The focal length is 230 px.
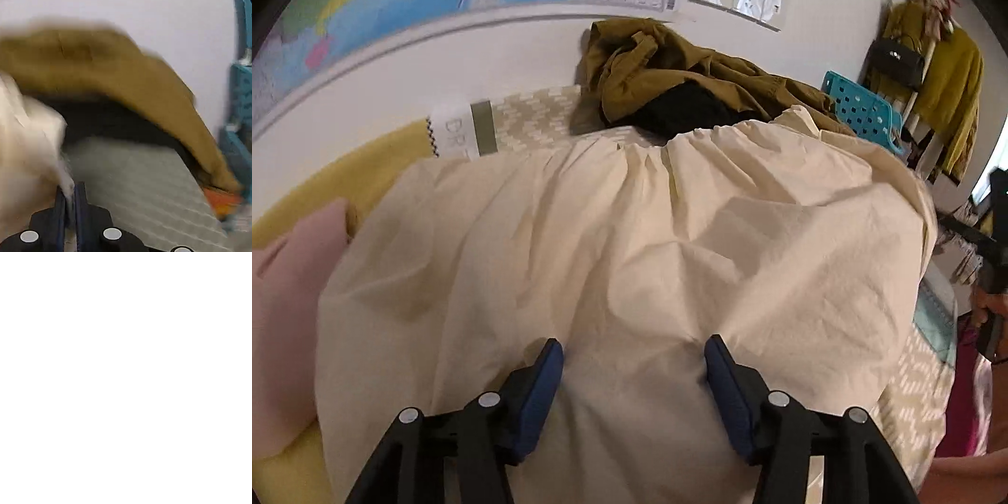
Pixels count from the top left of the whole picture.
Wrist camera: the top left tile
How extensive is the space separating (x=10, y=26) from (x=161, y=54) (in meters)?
0.308

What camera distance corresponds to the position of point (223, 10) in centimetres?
44.5

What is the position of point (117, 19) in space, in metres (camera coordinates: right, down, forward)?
(-0.007, -0.202, 0.404)

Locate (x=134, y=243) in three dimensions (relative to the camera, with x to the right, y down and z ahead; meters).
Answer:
(0.005, 0.040, 0.071)

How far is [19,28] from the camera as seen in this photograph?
35.8cm

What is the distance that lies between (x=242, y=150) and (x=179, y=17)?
1.374 feet

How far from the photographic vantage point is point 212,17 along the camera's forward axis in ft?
1.478

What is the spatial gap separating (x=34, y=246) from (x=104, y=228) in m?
0.029

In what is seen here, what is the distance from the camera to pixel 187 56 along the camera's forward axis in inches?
19.32

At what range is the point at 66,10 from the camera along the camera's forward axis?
36.8 cm

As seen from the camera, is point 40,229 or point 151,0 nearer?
point 40,229

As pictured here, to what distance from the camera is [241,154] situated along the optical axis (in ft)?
2.079

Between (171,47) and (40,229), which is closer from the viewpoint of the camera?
(40,229)

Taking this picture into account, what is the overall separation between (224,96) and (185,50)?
0.201 metres

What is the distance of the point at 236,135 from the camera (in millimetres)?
660

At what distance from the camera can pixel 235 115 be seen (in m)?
0.650

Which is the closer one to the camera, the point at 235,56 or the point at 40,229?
the point at 40,229
